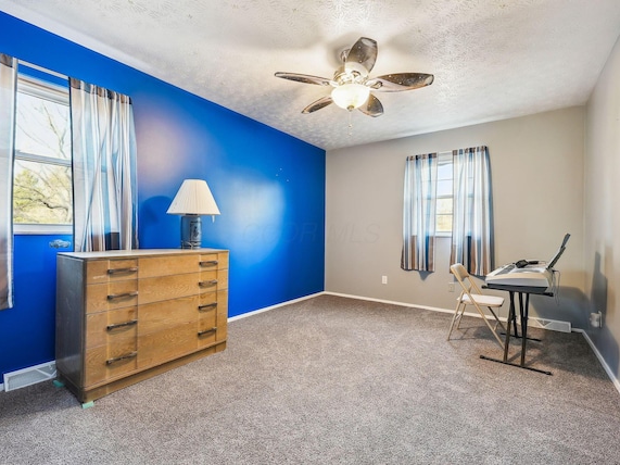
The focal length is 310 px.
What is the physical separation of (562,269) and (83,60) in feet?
16.3

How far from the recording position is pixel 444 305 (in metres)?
4.09

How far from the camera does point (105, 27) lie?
2.14 m

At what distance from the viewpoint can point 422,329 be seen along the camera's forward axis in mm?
3330

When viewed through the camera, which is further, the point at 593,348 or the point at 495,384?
the point at 593,348

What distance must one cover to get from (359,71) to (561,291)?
3242 mm

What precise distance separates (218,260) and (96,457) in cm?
146

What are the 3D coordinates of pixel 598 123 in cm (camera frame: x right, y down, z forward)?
(258, -98, 274)

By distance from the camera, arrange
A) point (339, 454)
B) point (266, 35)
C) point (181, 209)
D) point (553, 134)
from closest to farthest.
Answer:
point (339, 454)
point (266, 35)
point (181, 209)
point (553, 134)

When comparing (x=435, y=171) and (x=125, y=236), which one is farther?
(x=435, y=171)

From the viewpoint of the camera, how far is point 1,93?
1.94m

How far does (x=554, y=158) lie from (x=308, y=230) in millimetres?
3216

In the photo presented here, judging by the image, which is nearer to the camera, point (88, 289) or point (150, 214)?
point (88, 289)

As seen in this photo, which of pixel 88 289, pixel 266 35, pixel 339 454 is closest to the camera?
pixel 339 454

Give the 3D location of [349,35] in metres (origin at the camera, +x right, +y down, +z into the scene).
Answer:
(0.27, -1.38, 2.15)

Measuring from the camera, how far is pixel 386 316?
3.84 meters

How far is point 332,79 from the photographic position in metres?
2.48

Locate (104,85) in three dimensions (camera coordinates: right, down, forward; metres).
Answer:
(-1.65, -1.18, 2.47)

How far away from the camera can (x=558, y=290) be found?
3417 mm

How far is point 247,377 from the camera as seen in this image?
2.21 metres

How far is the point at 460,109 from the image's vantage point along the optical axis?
11.2 ft

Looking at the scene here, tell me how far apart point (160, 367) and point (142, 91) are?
7.60ft

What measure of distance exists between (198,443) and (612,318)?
2.89 meters
